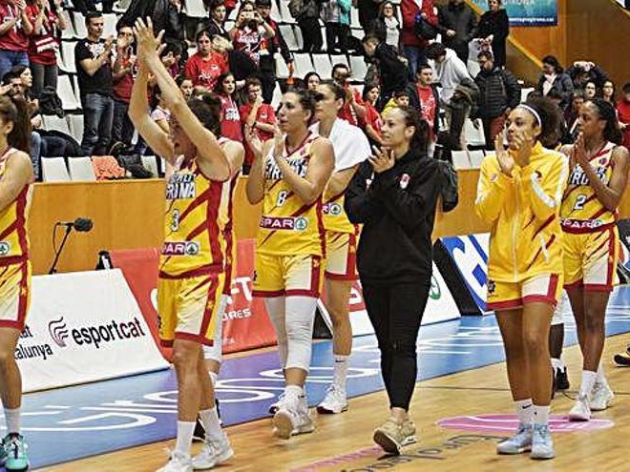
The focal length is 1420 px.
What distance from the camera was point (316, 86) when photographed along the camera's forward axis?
9502 millimetres

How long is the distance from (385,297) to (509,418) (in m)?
1.75

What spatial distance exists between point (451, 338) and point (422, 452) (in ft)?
19.2

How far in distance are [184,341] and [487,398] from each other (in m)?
3.48

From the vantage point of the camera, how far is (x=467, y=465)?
780cm

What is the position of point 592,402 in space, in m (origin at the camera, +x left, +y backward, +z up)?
(-1.87, -9.61, -1.12)

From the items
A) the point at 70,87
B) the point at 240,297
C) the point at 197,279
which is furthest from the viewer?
the point at 70,87

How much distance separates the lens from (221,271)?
7.68 metres

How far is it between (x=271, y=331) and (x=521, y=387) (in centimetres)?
588

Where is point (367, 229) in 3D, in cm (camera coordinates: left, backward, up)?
(-30, -817, 4)

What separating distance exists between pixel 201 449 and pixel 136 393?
9.62 ft

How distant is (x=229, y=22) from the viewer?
1922 centimetres

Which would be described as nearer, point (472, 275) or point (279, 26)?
point (472, 275)

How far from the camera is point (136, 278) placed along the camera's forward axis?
1275cm

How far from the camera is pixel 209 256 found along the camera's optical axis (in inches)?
298

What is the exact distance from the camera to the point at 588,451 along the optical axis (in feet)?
26.7

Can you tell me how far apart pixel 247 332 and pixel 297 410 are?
15.9ft

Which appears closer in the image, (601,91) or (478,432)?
(478,432)

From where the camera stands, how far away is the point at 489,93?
21242mm

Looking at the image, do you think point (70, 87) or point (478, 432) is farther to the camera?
point (70, 87)

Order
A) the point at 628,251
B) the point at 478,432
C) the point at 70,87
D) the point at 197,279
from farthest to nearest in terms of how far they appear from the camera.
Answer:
1. the point at 628,251
2. the point at 70,87
3. the point at 478,432
4. the point at 197,279

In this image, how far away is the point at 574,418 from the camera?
9.16 metres

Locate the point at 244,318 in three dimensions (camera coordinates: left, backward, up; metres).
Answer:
(0.67, -13.51, -0.79)
